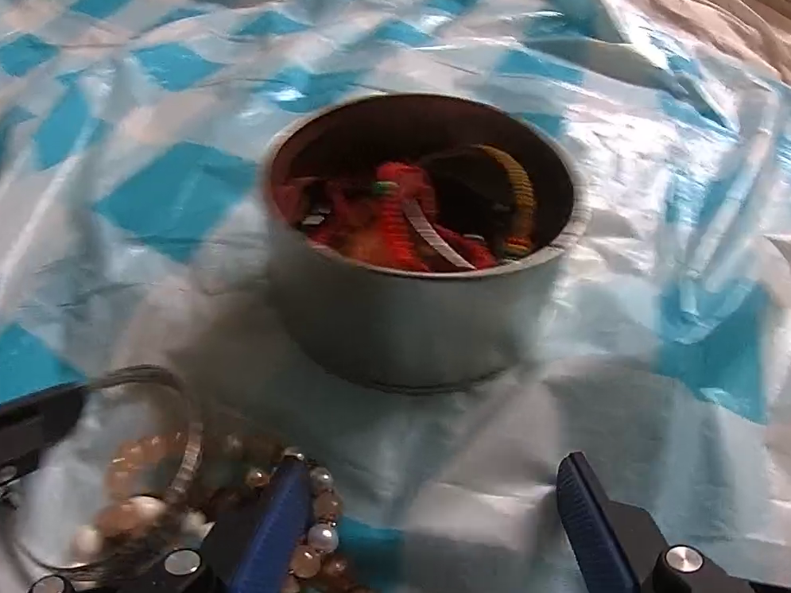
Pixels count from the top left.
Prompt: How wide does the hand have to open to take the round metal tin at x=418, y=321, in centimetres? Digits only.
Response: 8.0

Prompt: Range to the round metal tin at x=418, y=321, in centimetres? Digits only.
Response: 12.1

